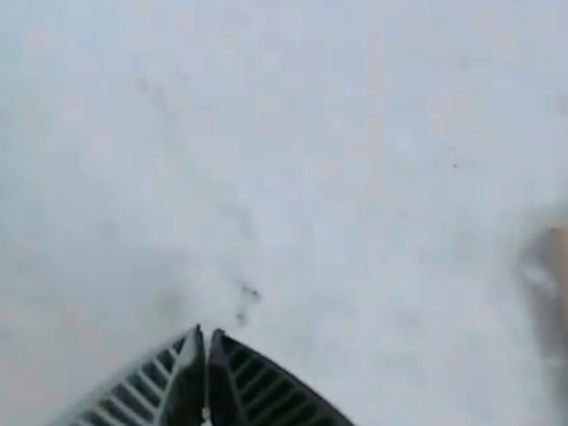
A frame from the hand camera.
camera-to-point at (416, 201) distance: 6 in
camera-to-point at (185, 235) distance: 6 in
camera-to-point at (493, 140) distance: 5 in
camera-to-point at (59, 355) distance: 6 in
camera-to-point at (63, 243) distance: 6 in
